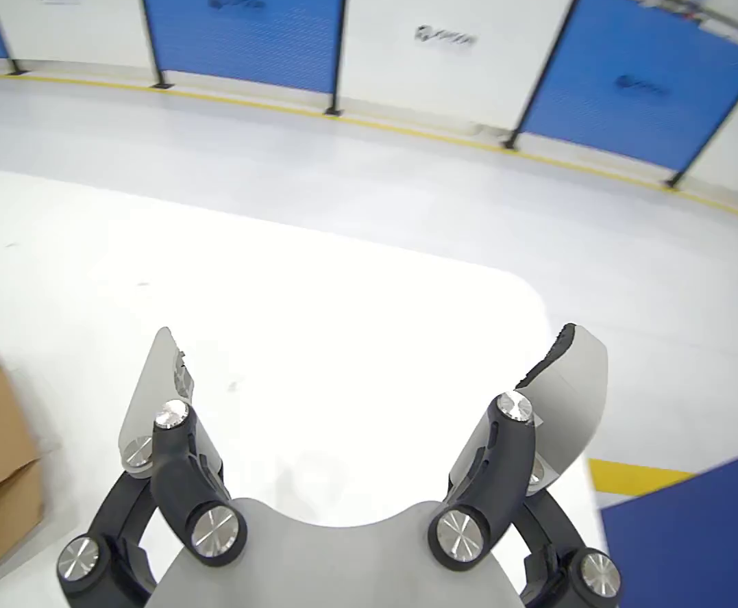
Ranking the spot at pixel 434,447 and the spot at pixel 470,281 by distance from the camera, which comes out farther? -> the spot at pixel 470,281
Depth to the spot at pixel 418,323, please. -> 33.8 cm
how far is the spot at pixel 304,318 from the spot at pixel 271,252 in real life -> 10.0 cm
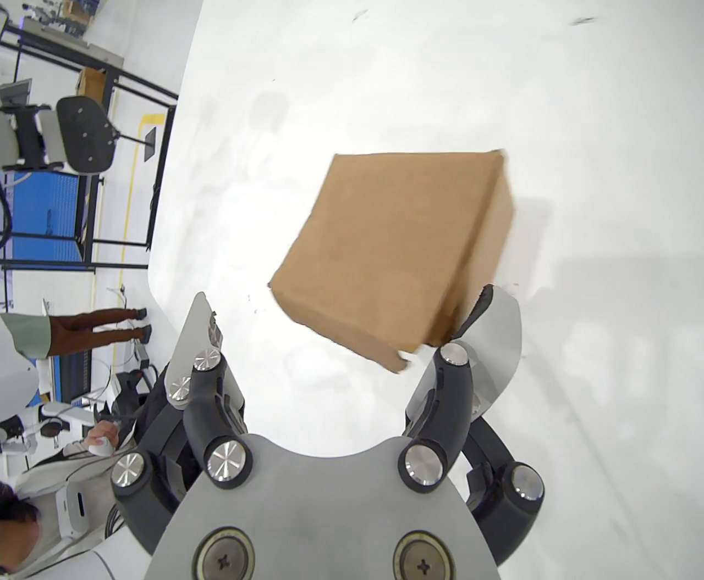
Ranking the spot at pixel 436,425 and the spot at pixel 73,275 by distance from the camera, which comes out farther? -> the spot at pixel 73,275
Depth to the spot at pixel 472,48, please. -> 16.6 cm
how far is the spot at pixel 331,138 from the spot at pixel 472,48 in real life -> 12.9 cm
